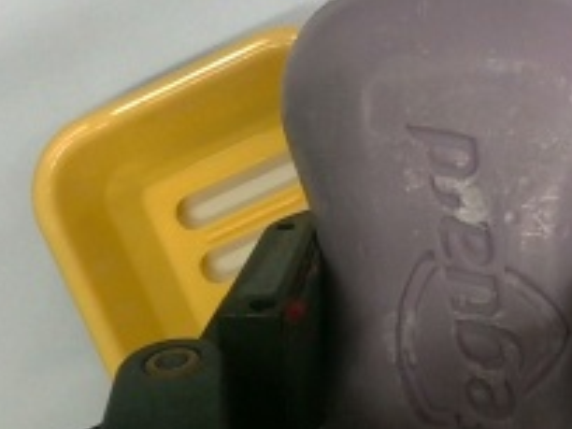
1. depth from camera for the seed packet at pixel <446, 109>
seed packet not found
